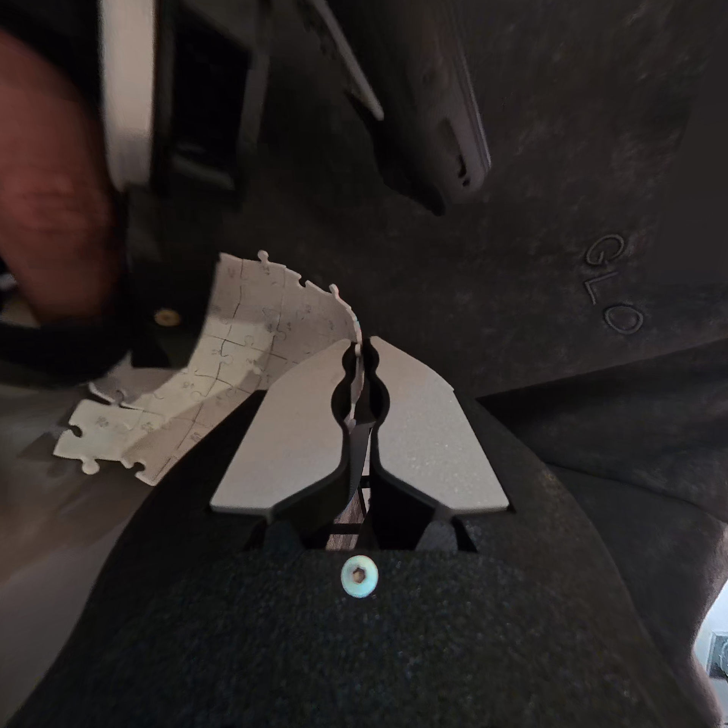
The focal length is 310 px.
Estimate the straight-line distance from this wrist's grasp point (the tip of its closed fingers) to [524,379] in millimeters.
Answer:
167

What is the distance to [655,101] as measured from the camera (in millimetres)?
172

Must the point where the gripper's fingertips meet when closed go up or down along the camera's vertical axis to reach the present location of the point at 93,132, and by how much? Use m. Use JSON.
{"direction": "up", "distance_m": 0.031}

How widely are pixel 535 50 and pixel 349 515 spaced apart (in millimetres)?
540

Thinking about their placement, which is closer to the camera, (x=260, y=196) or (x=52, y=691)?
(x=52, y=691)

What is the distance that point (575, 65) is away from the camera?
0.562 ft

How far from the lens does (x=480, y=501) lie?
0.06 m

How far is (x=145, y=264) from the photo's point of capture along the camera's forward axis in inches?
2.42

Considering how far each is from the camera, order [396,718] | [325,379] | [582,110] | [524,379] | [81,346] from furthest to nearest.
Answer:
1. [524,379]
2. [582,110]
3. [325,379]
4. [81,346]
5. [396,718]

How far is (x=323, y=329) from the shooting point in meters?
0.17

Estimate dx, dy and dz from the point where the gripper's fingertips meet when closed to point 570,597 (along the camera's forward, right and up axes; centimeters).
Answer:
(-9.3, 3.5, -4.8)

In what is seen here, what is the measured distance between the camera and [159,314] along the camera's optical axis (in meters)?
0.07

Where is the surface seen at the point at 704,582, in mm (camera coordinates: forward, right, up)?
(198, 220, -142)

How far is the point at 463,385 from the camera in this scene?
0.25 m

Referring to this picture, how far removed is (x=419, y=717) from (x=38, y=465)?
0.498 feet

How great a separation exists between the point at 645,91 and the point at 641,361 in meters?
0.17

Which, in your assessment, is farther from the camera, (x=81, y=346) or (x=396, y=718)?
(x=81, y=346)

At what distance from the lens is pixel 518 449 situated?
76mm

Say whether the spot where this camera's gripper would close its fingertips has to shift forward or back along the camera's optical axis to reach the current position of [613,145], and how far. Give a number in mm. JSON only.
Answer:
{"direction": "forward", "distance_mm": 41}

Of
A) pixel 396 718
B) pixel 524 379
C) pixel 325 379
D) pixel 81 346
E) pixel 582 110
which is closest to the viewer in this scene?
pixel 396 718

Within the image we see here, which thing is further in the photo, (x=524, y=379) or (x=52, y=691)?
(x=524, y=379)

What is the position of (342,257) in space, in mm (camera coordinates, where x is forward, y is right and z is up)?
(221, -16, 77)

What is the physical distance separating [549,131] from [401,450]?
0.722 ft

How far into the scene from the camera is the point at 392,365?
0.347 ft

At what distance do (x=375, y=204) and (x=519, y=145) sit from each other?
3.64 inches

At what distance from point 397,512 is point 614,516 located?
0.26 metres

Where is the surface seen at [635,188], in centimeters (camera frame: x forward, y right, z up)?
(19.0, 16.8, 10.9)
